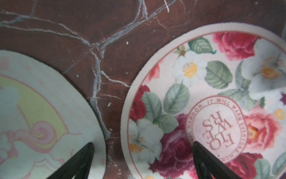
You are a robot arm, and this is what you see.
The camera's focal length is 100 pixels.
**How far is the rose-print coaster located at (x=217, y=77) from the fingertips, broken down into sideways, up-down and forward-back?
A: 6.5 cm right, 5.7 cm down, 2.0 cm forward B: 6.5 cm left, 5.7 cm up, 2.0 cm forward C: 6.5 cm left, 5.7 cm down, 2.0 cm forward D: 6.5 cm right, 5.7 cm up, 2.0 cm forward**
D

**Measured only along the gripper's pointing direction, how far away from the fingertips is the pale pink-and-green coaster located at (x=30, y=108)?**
1.1 cm.

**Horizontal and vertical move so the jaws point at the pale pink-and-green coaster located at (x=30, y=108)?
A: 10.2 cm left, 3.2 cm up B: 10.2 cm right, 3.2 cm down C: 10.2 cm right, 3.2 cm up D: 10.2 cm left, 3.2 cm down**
A

